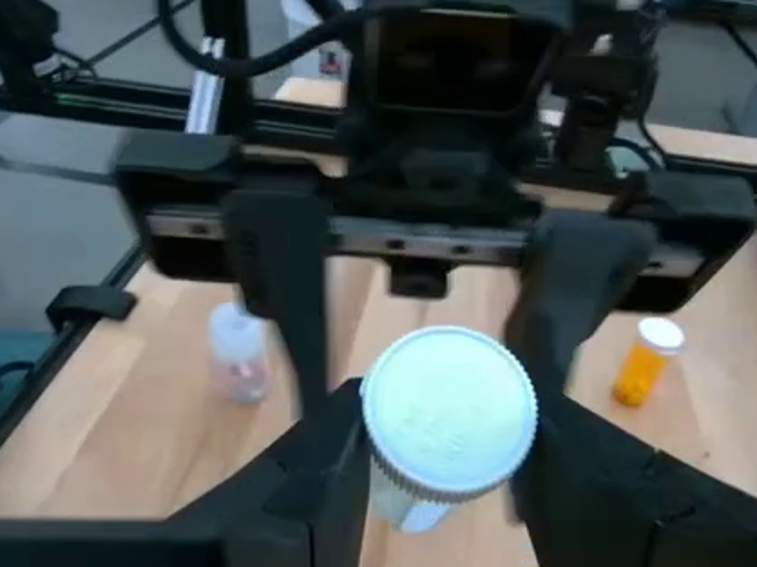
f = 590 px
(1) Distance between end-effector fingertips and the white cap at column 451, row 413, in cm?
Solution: 1.8 cm
